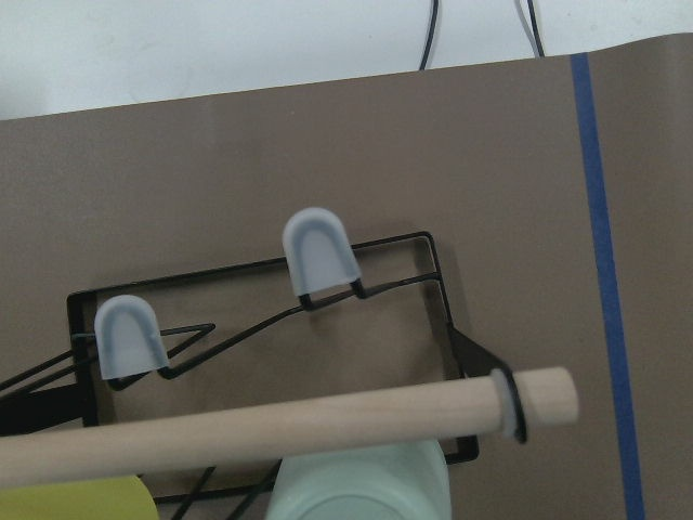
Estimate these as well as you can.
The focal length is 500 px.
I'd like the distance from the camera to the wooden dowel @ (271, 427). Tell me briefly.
About 129 mm from the camera.

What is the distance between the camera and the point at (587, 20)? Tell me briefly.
Somewhere near 407 mm.

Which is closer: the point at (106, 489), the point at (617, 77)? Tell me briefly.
The point at (106, 489), it seems.

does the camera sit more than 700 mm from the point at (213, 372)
No.

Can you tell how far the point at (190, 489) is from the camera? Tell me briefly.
About 307 mm.

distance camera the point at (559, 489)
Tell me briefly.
Approximately 289 mm.

